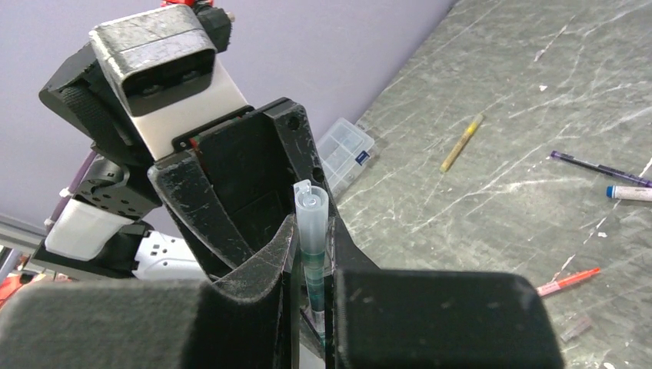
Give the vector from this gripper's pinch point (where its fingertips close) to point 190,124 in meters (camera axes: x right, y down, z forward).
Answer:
(-0.063, -0.047, 0.013)

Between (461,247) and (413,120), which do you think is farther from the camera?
(413,120)

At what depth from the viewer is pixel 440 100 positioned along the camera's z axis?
0.655m

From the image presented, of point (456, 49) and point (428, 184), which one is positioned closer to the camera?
point (428, 184)

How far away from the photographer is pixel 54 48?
48.6 cm

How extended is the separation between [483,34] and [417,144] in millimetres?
273

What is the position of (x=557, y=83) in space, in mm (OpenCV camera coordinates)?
(357, -157, 523)

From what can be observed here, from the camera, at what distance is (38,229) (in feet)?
1.849

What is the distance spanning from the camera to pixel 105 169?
265mm

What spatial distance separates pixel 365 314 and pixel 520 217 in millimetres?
494

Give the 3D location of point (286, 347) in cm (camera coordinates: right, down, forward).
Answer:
(-1.2, 4.3, 8.6)

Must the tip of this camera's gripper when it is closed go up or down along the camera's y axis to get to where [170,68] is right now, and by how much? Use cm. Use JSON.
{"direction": "up", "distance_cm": 6.6}

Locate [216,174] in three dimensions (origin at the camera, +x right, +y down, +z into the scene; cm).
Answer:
(-5.7, -0.4, 16.5)

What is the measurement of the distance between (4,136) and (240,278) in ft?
2.087

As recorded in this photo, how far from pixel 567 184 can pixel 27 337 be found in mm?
535

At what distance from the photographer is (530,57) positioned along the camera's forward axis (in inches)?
22.76

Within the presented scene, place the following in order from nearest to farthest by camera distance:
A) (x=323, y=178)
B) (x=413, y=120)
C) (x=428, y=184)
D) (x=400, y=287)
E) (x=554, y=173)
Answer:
1. (x=400, y=287)
2. (x=323, y=178)
3. (x=554, y=173)
4. (x=428, y=184)
5. (x=413, y=120)

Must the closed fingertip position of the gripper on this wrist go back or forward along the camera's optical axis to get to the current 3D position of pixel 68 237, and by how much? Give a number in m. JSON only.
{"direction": "forward", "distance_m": 0.227}

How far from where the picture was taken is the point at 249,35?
0.606m

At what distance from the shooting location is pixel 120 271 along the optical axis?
1.487 ft

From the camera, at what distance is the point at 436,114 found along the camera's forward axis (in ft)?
2.114

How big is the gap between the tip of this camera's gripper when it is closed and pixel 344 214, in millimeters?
511

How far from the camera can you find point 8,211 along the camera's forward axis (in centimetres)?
53.8

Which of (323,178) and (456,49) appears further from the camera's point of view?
(456,49)

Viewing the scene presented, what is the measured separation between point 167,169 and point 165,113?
27 millimetres

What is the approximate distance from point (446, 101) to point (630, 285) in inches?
16.01

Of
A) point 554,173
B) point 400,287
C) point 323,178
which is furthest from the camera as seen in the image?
point 554,173
